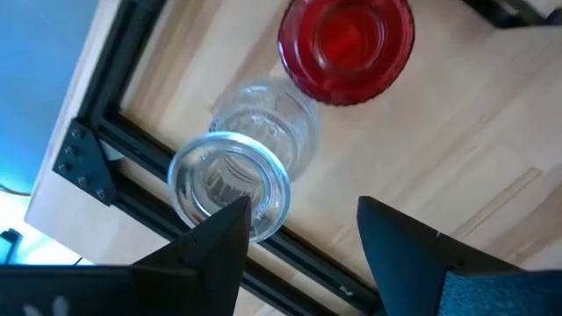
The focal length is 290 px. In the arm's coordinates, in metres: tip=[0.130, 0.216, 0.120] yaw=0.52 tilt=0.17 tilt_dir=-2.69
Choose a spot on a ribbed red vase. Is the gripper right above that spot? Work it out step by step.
Ribbed red vase: pixel (346, 38)
Going straight down, the gripper lands at: (323, 130)
Error right in the picture ≈ 0.010 m
Error up in the picture ≈ 0.062 m
Picture right, in the arm's axes = (cos(yaw), sin(yaw)) = (cos(0.52), sin(0.52)) = (0.868, 0.497)
Picture up, in the arm's axes = (-sin(yaw), cos(yaw)) = (-0.497, 0.868)
Move = error right × picture right + error up × picture up = 0.010 × (0.868, 0.497) + 0.062 × (-0.497, 0.868) = (-0.022, 0.059) m
Goal = tip + move = (0.130, 0.216) + (-0.022, 0.059) = (0.108, 0.275) m
Distance to move = √((-0.022)² + 0.059²) = 0.063 m
Lined up (within 0.02 m)? 0.063 ≥ 0.02, so no
